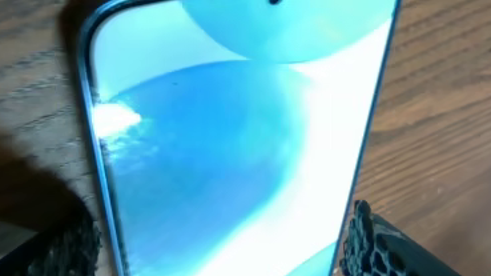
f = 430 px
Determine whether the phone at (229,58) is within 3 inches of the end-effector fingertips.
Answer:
yes
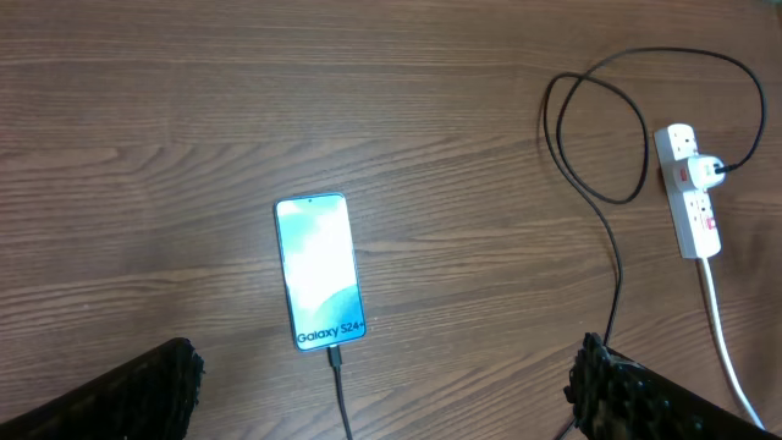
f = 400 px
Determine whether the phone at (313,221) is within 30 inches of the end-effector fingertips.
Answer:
yes
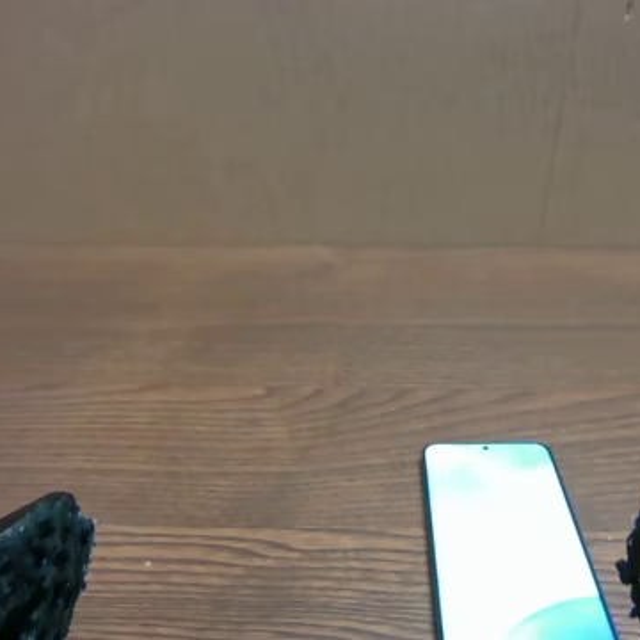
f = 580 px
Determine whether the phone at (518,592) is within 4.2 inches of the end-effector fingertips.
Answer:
no
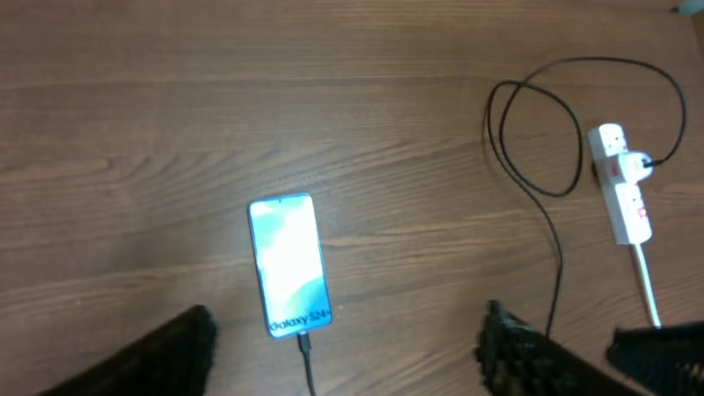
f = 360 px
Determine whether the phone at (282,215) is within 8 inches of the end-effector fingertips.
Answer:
no
